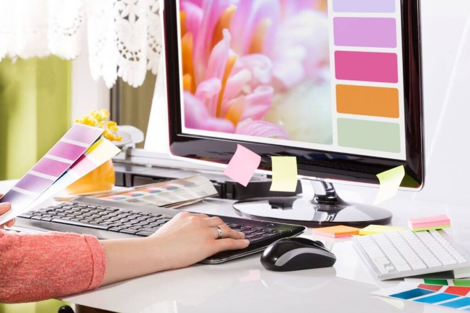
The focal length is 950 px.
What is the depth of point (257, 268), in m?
1.233
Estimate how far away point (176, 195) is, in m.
1.642
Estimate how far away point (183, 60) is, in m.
1.643
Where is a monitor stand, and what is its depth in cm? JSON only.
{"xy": [313, 210], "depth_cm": 152.9}
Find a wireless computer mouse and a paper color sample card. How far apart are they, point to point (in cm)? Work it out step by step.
Wireless computer mouse: at (296, 255), depth: about 121.6 cm
Paper color sample card: at (80, 168), depth: about 128.8 cm
Gap in the image plane: about 30.9 cm
Depth gap = 128.8 - 121.6 = 7.2 cm
Distance = sqrt(gap in the image plane^2 + depth gap^2) = sqrt(30.9^2 + 7.2^2) = 31.7 cm
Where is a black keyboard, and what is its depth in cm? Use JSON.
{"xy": [145, 223], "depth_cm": 137.4}
